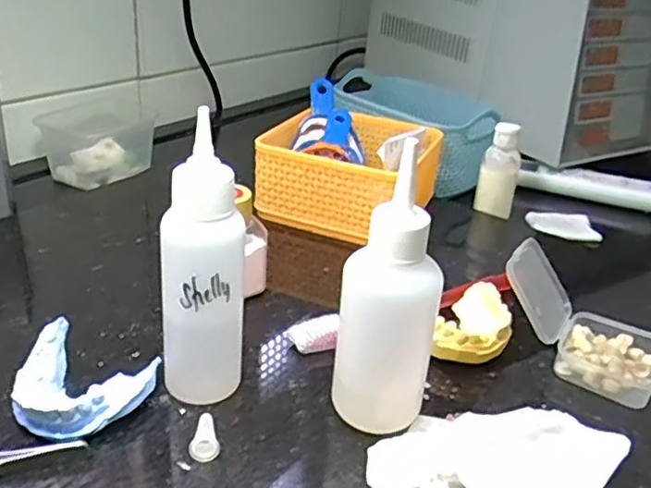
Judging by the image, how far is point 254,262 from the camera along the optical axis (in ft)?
1.36

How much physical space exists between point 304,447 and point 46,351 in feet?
0.48

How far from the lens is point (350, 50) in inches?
38.00

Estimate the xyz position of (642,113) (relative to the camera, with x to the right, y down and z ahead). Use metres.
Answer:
(0.355, -0.147, 0.713)

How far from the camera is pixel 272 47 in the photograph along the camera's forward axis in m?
1.06

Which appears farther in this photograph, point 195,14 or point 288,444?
point 195,14

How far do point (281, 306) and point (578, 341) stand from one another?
0.605 ft

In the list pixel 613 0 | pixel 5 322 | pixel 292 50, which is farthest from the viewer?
pixel 292 50

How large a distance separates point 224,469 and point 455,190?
1.296 ft

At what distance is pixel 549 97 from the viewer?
0.65 m

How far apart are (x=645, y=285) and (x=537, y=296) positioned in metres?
0.19

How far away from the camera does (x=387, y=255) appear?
28.3 centimetres

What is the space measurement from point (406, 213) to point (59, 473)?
19.3 centimetres

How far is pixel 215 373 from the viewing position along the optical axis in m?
0.33

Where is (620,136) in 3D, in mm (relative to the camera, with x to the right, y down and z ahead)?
(326, -119, 704)

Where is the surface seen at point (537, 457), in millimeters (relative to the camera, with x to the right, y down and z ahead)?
(105, 106, 315)

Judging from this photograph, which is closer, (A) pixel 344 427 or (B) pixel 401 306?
(B) pixel 401 306

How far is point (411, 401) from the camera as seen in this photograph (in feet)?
1.04

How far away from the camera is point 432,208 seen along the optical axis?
0.61 m

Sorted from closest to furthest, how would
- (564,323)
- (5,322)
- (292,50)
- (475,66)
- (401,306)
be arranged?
(401,306) → (564,323) → (5,322) → (475,66) → (292,50)

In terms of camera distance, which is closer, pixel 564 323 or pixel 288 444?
pixel 288 444

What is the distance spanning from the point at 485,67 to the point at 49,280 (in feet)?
1.69

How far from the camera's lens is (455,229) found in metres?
0.60
